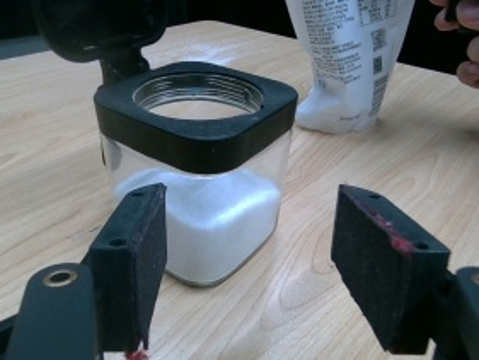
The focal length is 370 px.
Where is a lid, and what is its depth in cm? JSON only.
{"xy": [203, 145], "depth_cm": 12.9}
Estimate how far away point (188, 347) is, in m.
0.153
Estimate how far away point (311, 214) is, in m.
0.226
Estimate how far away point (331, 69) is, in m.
0.272
